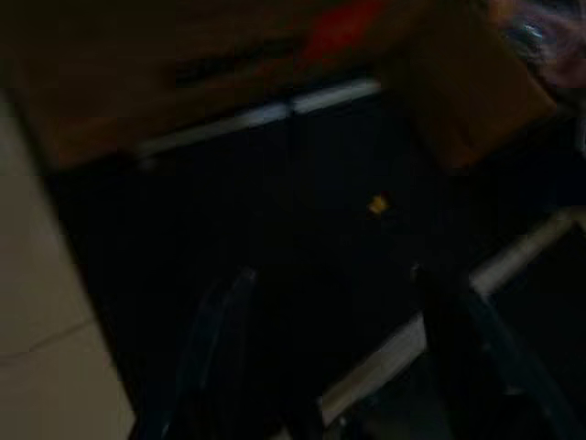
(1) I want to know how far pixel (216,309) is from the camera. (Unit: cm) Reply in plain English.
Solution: The distance between the lens and pixel (216,309) is 8.5cm.
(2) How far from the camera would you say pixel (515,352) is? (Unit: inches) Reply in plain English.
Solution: From where the picture was taken, pixel (515,352) is about 2.8in away.
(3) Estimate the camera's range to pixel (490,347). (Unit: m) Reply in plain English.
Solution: The depth of pixel (490,347) is 0.072m.
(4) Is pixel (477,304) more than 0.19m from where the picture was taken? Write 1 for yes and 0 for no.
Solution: 0
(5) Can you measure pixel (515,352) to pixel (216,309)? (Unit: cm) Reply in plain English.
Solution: The estimated distance from pixel (216,309) to pixel (515,352) is 6.3cm.
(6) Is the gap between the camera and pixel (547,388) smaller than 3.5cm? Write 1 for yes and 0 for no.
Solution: 0
